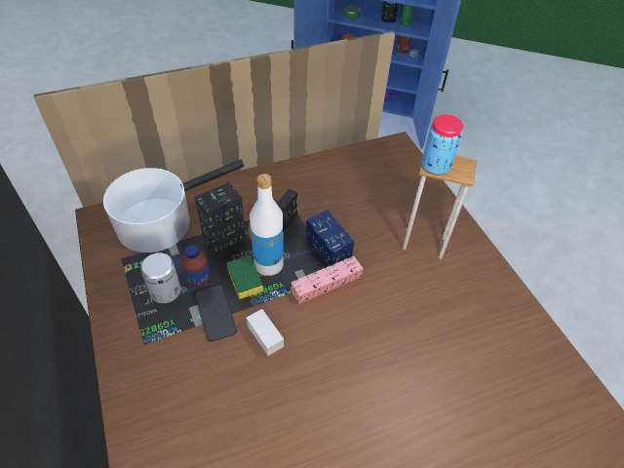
**The pot at column 152, row 204 is less than 2 m from camera, true?**
Yes

**Distance of the pot at column 152, row 204 relative to the jar at column 442, row 143? Roughly is fine.**
0.8 m

**Compute the depth of the jar at column 442, row 143 in camera coordinates. Roughly is fine.**
1.1 m

